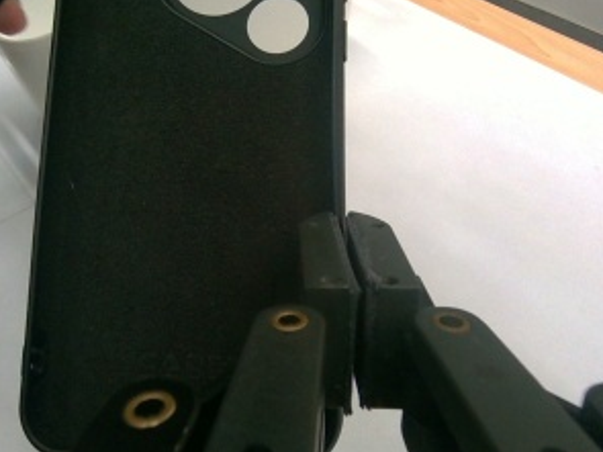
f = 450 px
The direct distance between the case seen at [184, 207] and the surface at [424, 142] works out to twenty-six centimetres.
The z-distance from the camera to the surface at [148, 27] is ten centimetres.
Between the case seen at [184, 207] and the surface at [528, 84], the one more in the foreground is the case seen at [184, 207].
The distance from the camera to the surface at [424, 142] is thirty-three centimetres.
